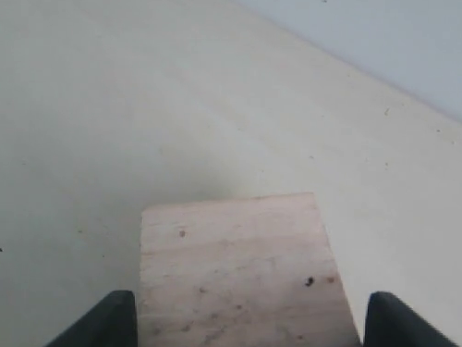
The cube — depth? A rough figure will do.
About 13 centimetres
